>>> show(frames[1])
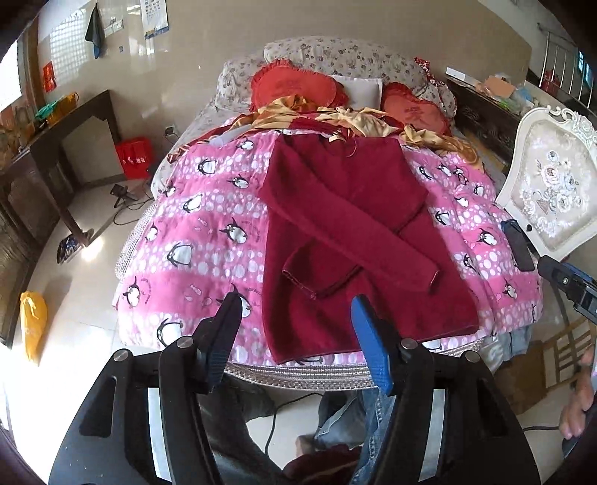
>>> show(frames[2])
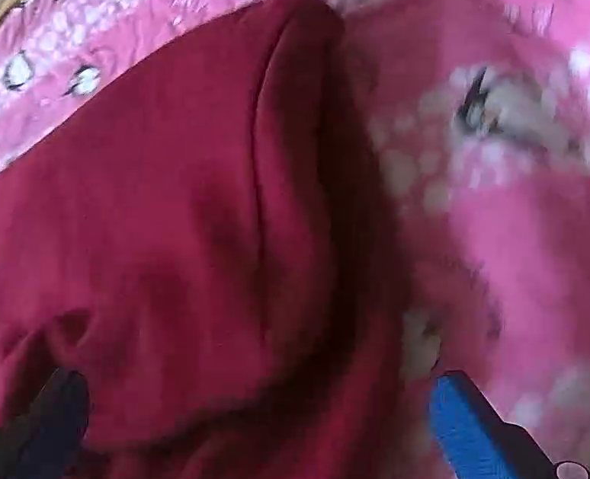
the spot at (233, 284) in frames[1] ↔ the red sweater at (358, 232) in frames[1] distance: 232 millimeters
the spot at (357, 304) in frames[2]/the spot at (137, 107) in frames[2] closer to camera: the spot at (357, 304) in frames[2]
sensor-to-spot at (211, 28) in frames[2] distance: 231 millimeters
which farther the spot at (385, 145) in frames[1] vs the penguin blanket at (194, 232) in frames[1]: the spot at (385, 145) in frames[1]
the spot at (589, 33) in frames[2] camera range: 174 millimeters
